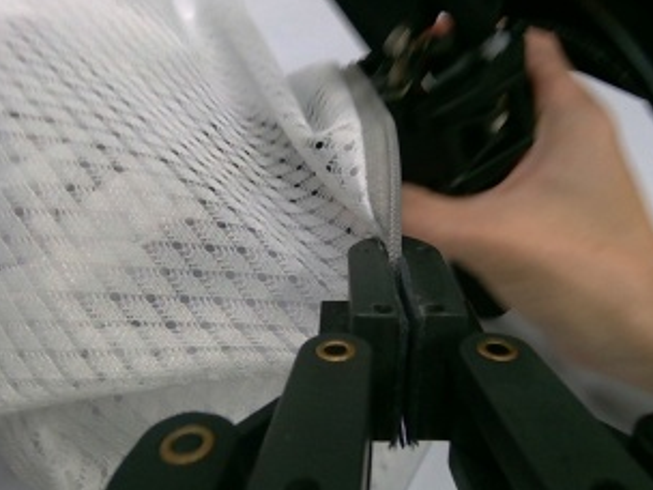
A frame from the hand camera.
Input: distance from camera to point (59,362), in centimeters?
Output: 12.2 centimeters.
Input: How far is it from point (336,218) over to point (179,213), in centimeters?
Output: That's roughly 4.9 centimeters.
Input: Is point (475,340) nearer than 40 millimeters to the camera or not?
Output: No
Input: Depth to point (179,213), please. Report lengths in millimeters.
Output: Roughly 145 millimeters.
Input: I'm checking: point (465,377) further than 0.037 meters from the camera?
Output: Yes
